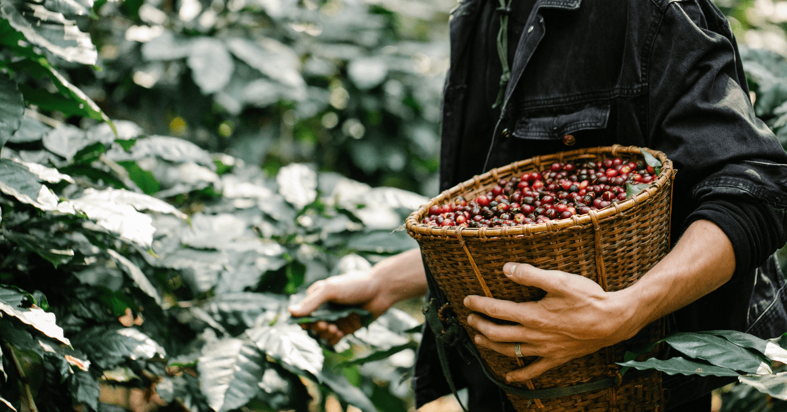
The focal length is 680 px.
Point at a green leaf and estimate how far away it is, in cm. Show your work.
Location: (680, 367)
Edge pixels: (617, 362), (740, 375)
Apparent size = sqrt((740 - 617)**2 + (375 - 362)**2) = 124 px
Physical size ~ 12.9 cm
Distance = focal length * physical size / apparent size = 680 * 12.9 / 124 = 70.7 cm
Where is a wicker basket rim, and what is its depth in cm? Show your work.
Location: (548, 224)
Edge pixels: (404, 224), (673, 170)
Apparent size = sqrt((673 - 404)**2 + (224 - 170)**2) = 274 px
Physical size ~ 28.8 cm
Distance = focal length * physical size / apparent size = 680 * 28.8 / 274 = 71.5 cm
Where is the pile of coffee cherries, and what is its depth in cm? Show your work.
Location: (544, 195)
Edge pixels: (421, 222), (654, 170)
Apparent size = sqrt((654 - 421)**2 + (222 - 170)**2) = 239 px
Physical size ~ 27.7 cm
Distance = focal length * physical size / apparent size = 680 * 27.7 / 239 = 78.8 cm
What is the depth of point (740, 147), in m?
0.729
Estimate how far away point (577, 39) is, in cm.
84.6
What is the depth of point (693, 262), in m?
0.714
